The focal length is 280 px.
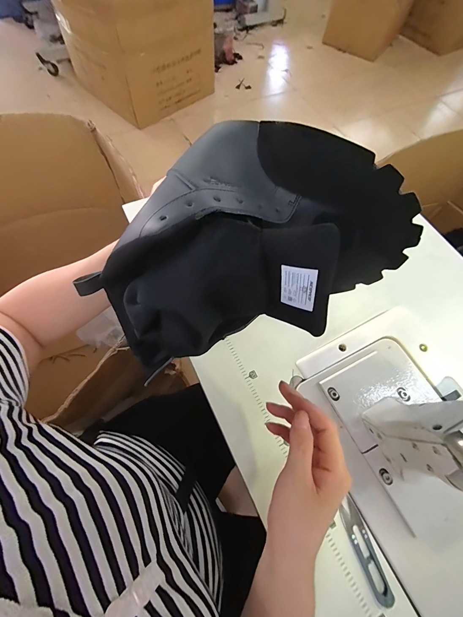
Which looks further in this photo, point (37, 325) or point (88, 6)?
point (88, 6)

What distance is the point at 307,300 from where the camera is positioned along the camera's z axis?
0.22m

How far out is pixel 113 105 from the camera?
179.4 cm

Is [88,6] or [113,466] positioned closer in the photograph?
[113,466]

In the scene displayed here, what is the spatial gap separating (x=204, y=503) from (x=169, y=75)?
2.03 meters

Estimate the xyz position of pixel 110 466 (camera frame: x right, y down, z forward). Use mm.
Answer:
(-105, 138, 247)

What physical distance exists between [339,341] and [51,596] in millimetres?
404

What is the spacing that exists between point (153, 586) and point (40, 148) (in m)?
1.09

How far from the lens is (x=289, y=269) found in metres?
0.22

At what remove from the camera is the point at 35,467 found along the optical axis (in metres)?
0.21

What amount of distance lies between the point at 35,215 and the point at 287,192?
1.08 metres

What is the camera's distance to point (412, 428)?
0.27 metres

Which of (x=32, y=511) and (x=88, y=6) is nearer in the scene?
(x=32, y=511)

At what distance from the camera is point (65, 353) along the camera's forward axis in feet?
3.80

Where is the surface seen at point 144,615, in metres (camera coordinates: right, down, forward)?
(-0.059, 0.209, 0.192)

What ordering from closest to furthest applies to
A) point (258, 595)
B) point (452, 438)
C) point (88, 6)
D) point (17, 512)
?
point (17, 512) < point (452, 438) < point (258, 595) < point (88, 6)

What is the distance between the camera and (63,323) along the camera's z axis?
14.56 inches

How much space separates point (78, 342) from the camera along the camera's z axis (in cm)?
116.9

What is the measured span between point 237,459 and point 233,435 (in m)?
0.03

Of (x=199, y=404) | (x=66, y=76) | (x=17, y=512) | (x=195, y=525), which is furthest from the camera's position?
(x=66, y=76)

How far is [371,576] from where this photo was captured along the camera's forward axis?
32.7 centimetres

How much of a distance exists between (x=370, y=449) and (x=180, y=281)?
333mm

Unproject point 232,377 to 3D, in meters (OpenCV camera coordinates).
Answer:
(0.001, 0.102, 0.418)
